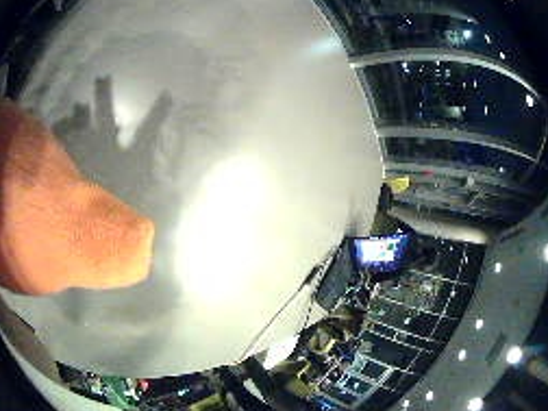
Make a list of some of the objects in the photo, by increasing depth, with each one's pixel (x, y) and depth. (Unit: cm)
- computer monitor: [383, 253], 52.9 cm
- computer monitor: [342, 270], 57.9 cm
- yellow-green chair: [346, 322], 111.6 cm
- yellow object: [399, 183], 170.4 cm

